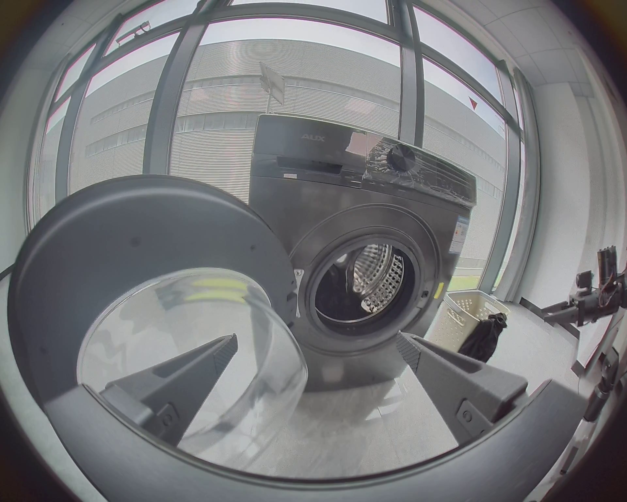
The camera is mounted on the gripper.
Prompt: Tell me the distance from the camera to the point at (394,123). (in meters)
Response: Approximately 0.848 metres.

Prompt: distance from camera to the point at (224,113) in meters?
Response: Approximately 0.728 metres.

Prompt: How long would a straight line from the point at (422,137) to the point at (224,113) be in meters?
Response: Approximately 1.144 metres.

